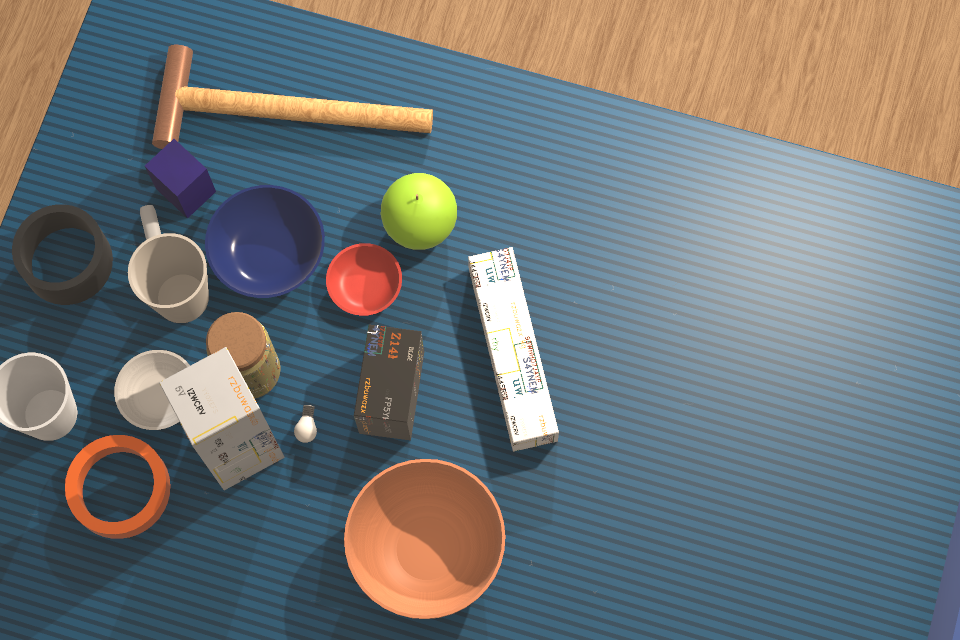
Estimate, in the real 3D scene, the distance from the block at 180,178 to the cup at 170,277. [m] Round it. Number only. 0.1
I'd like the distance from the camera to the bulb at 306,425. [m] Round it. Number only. 1.8
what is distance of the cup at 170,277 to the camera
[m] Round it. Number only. 1.9
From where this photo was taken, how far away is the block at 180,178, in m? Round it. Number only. 1.9
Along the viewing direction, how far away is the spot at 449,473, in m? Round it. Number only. 1.8
